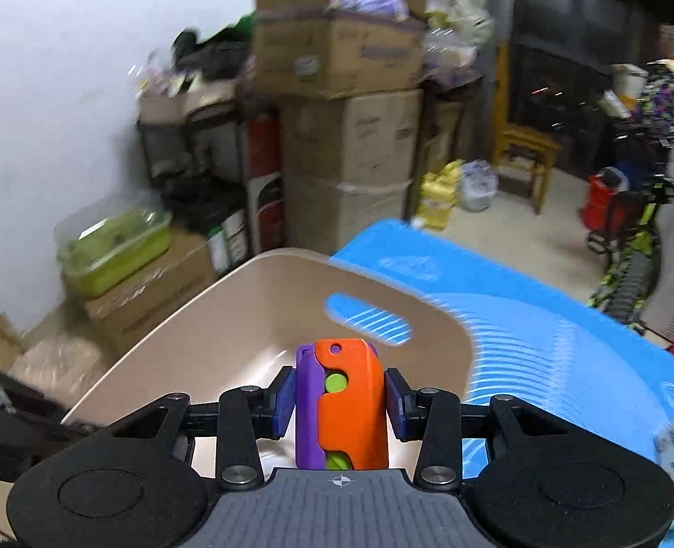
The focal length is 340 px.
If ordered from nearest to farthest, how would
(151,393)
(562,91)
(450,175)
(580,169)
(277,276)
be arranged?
(151,393) → (277,276) → (450,175) → (562,91) → (580,169)

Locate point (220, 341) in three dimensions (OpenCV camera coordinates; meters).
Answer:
(-0.104, 0.058, 0.283)

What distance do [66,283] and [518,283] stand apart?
1.247 m

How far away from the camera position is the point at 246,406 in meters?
0.084

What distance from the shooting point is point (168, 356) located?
0.232 m

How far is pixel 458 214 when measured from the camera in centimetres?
162.1

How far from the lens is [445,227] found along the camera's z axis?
4.949 ft

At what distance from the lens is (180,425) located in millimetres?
72

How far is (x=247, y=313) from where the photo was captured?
0.305m

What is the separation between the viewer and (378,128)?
916mm

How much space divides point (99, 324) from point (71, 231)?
0.271 metres

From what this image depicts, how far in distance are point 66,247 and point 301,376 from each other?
90.7 cm

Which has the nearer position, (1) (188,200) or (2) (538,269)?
(1) (188,200)

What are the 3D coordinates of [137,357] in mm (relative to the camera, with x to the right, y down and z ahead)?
(-143, 57, 206)

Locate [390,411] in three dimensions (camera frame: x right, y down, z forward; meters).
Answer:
(0.019, 0.048, 0.111)

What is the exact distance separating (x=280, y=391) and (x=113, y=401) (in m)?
0.171

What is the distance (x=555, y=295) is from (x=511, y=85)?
2797mm

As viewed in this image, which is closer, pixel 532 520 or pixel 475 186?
pixel 532 520

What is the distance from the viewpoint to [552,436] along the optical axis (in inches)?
2.28

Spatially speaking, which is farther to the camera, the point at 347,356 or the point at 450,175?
the point at 450,175

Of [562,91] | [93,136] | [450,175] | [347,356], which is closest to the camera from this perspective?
[347,356]

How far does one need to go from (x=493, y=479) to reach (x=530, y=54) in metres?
3.241

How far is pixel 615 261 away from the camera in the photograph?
73.9 centimetres
